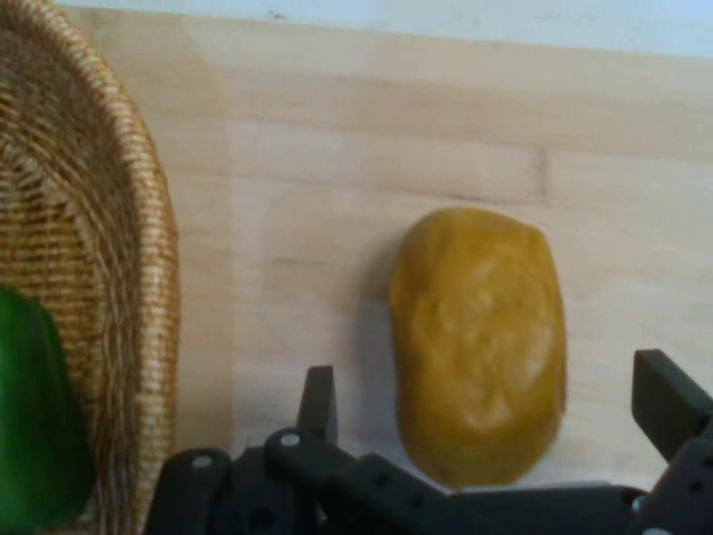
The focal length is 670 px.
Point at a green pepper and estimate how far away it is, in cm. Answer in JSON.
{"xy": [35, 436], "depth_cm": 19.6}
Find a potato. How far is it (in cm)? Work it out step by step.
Position in the image: (480, 333)
Endpoints: (394, 352), (564, 341)
Apparent size = √((564 - 394)² + (352 - 341)²) = 170 px
Physical size ≈ 5.5 cm
Distance from the camera = focal length · physical size / apparent size = 670 · 5.5 / 170 = 21.7 cm
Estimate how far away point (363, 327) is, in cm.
25.8
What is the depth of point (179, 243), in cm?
26.6
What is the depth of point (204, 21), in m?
0.29
